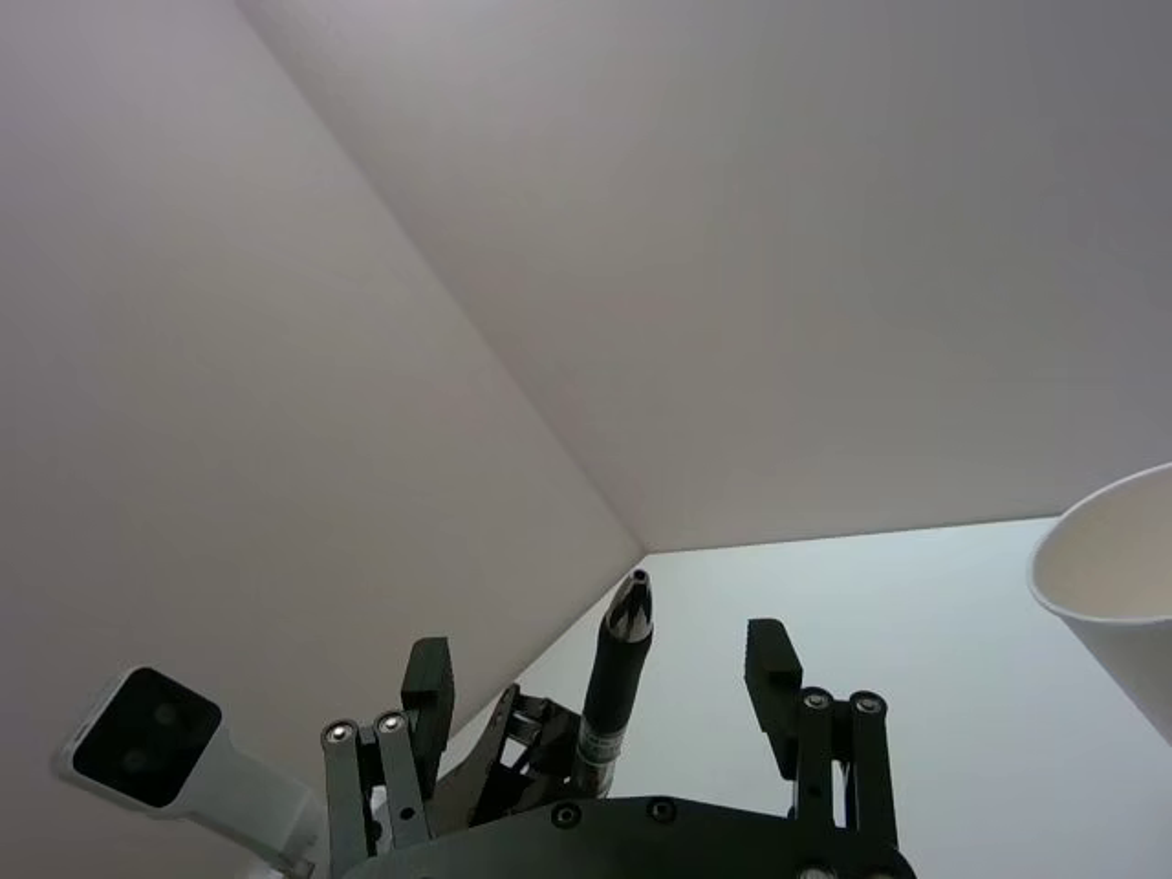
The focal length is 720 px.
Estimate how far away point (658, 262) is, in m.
0.601
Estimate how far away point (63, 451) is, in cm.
66.2
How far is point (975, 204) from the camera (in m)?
0.392
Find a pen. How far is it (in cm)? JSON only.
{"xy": [616, 683], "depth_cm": 16.3}
